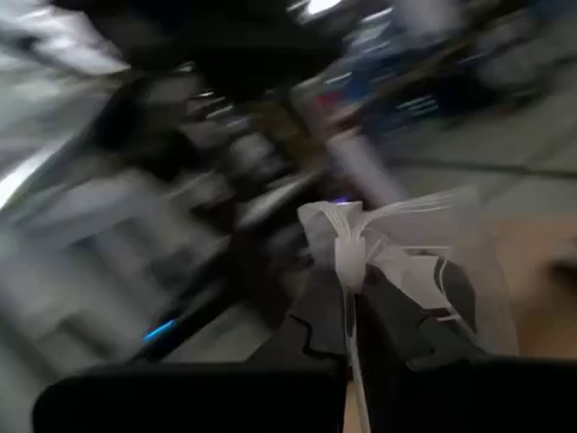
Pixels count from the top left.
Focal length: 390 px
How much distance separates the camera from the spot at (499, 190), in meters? 2.500
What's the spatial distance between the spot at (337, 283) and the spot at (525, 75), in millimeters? 4442
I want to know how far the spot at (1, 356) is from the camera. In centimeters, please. 399.9
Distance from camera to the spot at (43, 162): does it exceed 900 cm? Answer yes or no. no
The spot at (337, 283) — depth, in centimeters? 8.9
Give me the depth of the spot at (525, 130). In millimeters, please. 3047
